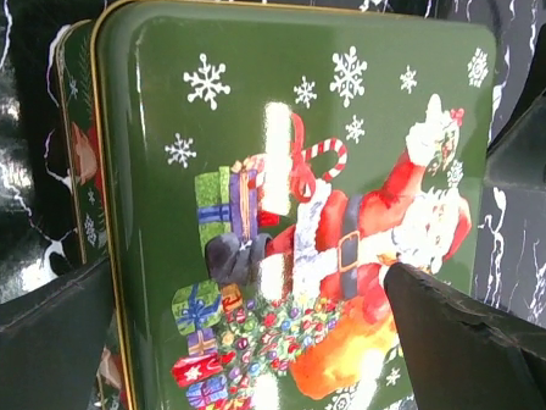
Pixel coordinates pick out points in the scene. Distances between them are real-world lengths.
A straight line from the spot at (x=151, y=243) to the spot at (x=256, y=353) would be 2.3 inches long.
From the viewpoint of this photo, the spot at (x=178, y=380) is 5.8 inches away.
The distance separating the spot at (x=312, y=400) and the spot at (x=505, y=350) is roughly 4.6 inches.
The distance of the spot at (x=178, y=380) from the spot at (x=369, y=384) is about 3.8 inches.
Comparing the spot at (x=369, y=384) and the spot at (x=151, y=243), the smaller distance from the camera belongs to the spot at (x=151, y=243).
The depth of the spot at (x=43, y=34) exceeds that of the spot at (x=505, y=350) by 2.9 inches.
The range from the camera to the spot at (x=256, y=353) is 6.4 inches.
